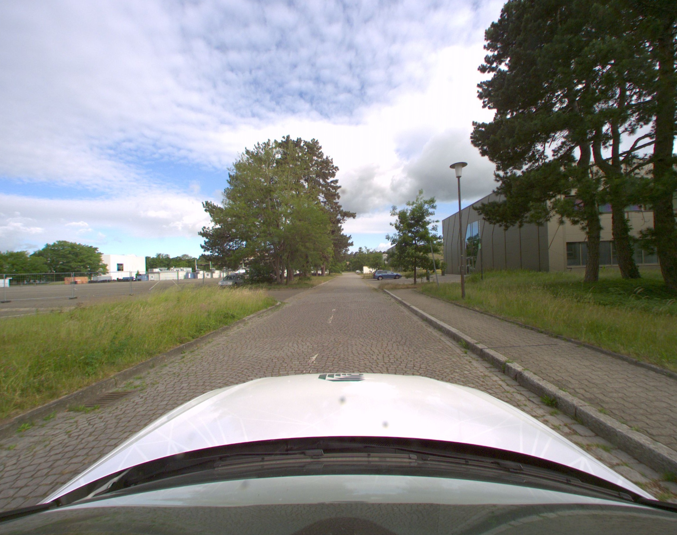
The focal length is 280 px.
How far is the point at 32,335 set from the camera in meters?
5.83

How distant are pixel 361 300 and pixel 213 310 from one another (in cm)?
763

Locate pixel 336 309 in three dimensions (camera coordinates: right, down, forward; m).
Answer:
(-0.08, 1.63, 10.76)

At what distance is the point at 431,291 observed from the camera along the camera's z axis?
14.7m

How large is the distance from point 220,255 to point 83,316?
31637 mm

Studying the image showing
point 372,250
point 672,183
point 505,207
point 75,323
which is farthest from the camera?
point 372,250

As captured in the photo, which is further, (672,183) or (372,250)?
(372,250)

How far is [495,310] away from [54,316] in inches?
510

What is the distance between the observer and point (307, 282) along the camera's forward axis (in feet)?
97.0

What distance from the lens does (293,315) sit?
10.0 m

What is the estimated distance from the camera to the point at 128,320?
6.86 meters

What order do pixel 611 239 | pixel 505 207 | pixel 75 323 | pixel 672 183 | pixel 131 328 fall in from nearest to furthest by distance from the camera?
1. pixel 131 328
2. pixel 75 323
3. pixel 672 183
4. pixel 505 207
5. pixel 611 239

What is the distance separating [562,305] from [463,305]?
9.12 ft

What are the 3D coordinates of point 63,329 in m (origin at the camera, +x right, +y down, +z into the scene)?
(-5.87, 1.31, 5.83)

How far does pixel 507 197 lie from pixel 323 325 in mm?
11375

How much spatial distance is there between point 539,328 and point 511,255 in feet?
92.2

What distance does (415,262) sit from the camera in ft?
73.5

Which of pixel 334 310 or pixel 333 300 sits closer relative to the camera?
pixel 334 310

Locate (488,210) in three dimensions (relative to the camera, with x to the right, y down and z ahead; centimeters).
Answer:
(755, -280, 1387)

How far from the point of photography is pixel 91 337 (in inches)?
216

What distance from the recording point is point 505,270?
86.4 ft

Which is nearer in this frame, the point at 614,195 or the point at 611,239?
the point at 614,195

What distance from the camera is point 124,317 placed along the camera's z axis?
282 inches
